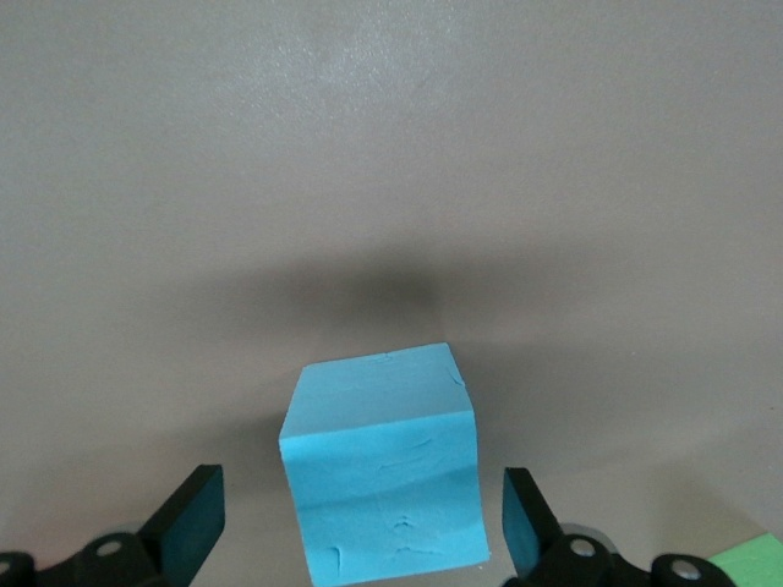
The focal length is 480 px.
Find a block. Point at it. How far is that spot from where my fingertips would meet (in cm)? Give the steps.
Where the fingertips would meet: pixel (365, 478), depth ≈ 16.4 cm
Block: pixel (379, 451), depth ≈ 14.8 cm
Forward = object depth - fingertip depth = 14.8 - 16.4 = -1.6 cm
Right of the fingertips ≈ 0.5 cm
Down from the fingertips ≈ -1.4 cm
Straight-line distance = √(forward² + right² + down²) = √((-1.6)² + 0.5² + (-1.4)²) = 2.2 cm
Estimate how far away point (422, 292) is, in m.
0.20
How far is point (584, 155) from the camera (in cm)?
18.3
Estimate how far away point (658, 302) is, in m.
0.20
